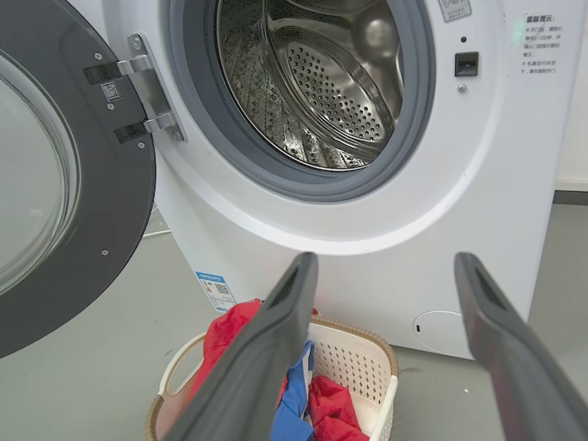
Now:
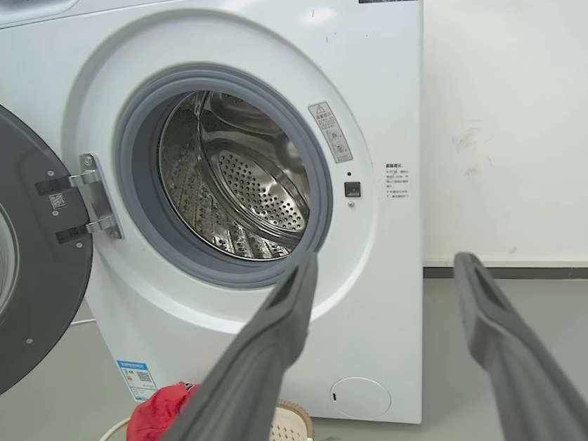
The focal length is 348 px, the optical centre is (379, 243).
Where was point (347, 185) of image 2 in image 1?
[459, 57]
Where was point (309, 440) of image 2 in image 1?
[391, 376]
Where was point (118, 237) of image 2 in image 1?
[180, 138]
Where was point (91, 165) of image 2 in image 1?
[141, 49]
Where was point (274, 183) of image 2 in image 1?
[350, 82]
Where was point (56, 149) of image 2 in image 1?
[99, 28]
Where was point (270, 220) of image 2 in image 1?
[345, 128]
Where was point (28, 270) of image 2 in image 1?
[89, 173]
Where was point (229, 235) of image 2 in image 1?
[301, 144]
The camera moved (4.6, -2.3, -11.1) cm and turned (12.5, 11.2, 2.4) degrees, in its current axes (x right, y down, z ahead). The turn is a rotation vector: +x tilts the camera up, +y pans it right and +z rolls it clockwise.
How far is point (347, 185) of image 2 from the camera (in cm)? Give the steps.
In image 1: (459, 57)
Lens distortion: small
Corrected for the turn = (459, 57) rotated by (-12.5, -11.2, -2.4) degrees = (380, 147)
Shift in y = 147 - 185 = -38 px
Pixels from centre = 147 - 243 = -96 px
Depth = (focal length * move down - pixels from centre * move ahead) / shift = (348 * (-2.3) - (-96) * (-11.1)) / (-38) = (-800.4 - 1065.6) / (-38) = -1866 / (-38) = 49.1 cm
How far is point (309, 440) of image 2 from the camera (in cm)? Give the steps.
In image 1: (391, 376)
Lens distortion: small
Corrected for the turn = (391, 376) rotated by (-12.5, -11.2, -2.4) degrees = (328, 476)
Shift in y = 476 - 440 = 36 px
Pixels from centre = 476 - 243 = 233 px
Depth = (focal length * move down - pixels from centre * move ahead) / shift = (348 * (-2.3) - 233 * (-11.1)) / 36 = (-800.4 - (-2586.3)) / 36 = 1785.9 / 36 = 49.6 cm
